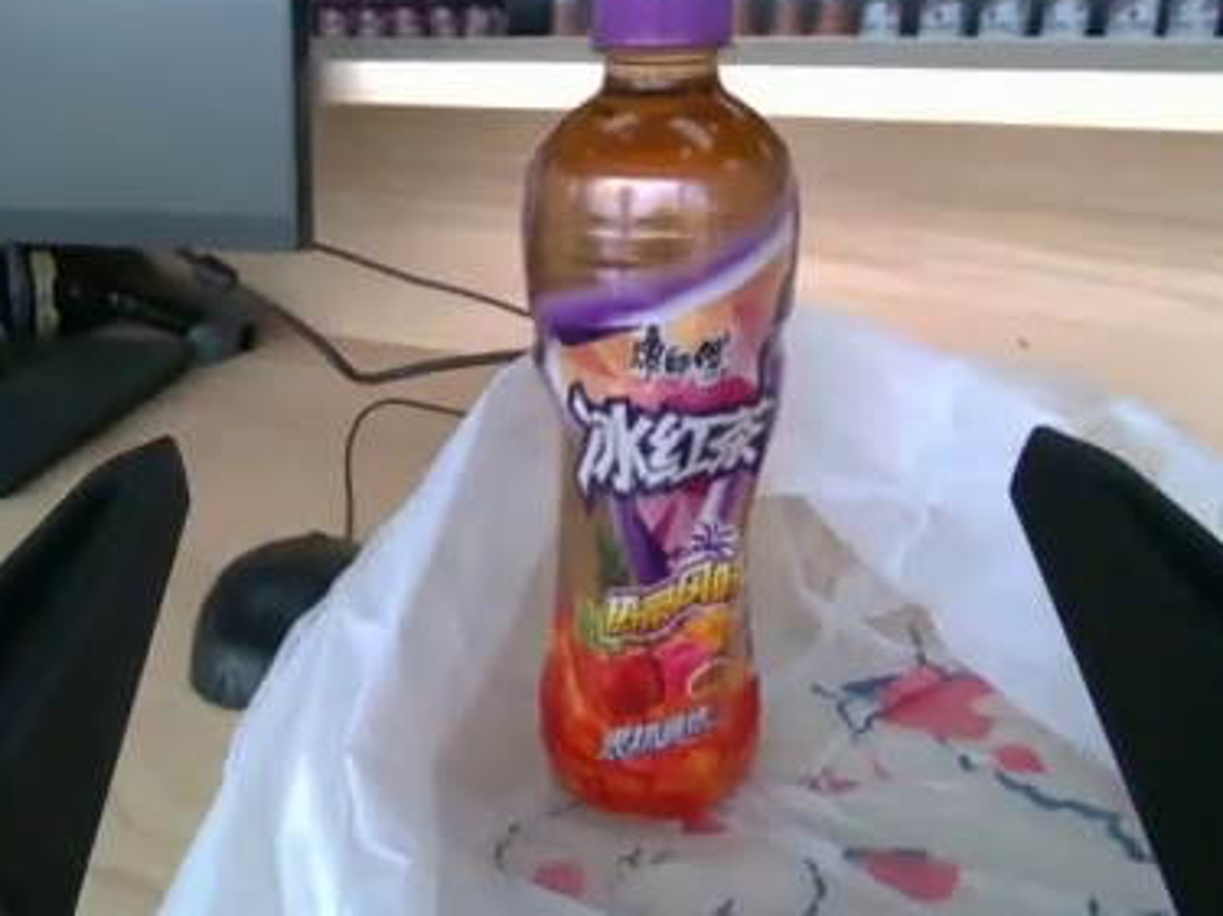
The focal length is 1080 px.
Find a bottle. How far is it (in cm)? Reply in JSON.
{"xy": [660, 174], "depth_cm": 22.7}
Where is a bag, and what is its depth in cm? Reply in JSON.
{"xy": [908, 901], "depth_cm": 28.5}
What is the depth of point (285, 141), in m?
0.472
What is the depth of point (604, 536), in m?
0.271
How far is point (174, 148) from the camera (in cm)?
48.6
